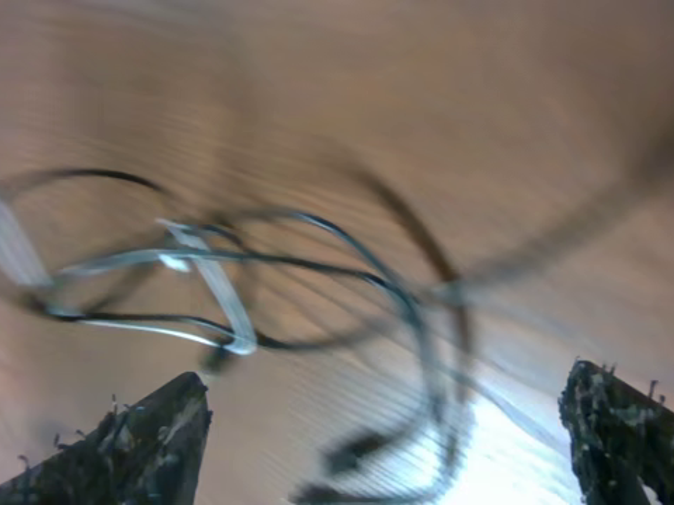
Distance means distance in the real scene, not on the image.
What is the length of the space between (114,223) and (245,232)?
168 mm

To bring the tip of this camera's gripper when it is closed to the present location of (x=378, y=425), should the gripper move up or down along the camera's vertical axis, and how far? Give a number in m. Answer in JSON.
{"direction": "down", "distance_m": 0.059}

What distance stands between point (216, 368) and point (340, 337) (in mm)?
113

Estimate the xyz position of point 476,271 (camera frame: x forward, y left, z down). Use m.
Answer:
(0.211, -0.066, 0.009)

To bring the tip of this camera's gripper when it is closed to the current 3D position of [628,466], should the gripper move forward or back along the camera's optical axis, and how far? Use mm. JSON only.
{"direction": "back", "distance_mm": 24}

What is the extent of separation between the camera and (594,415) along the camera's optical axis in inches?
3.11

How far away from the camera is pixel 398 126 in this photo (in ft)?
0.780

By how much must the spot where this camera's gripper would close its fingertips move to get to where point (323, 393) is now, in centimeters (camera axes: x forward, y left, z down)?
(17.3, 1.5, 4.8)

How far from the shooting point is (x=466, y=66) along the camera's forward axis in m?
0.215

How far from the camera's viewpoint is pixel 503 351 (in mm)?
203

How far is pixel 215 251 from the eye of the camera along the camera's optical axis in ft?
1.074

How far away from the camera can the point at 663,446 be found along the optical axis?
61 mm

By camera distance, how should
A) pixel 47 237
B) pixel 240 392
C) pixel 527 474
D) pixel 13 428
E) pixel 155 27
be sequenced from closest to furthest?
pixel 527 474
pixel 240 392
pixel 155 27
pixel 47 237
pixel 13 428

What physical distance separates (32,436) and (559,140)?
23.01 inches

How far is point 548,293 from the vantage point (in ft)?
0.626

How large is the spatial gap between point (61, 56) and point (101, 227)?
0.196 meters

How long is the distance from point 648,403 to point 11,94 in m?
0.680

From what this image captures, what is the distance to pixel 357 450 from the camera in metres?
0.252

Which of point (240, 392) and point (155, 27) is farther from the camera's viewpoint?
point (155, 27)

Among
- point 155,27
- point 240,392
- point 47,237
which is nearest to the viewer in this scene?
point 240,392

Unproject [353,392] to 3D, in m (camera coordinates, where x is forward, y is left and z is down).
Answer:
(0.254, -0.009, 0.078)

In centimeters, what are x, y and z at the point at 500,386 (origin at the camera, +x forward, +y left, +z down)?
(20.3, -7.5, 6.1)

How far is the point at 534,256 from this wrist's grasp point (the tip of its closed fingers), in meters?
0.132

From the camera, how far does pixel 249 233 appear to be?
0.307 meters

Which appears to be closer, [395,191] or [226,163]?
[395,191]

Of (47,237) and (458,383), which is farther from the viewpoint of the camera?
(47,237)

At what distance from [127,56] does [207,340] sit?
0.256 m
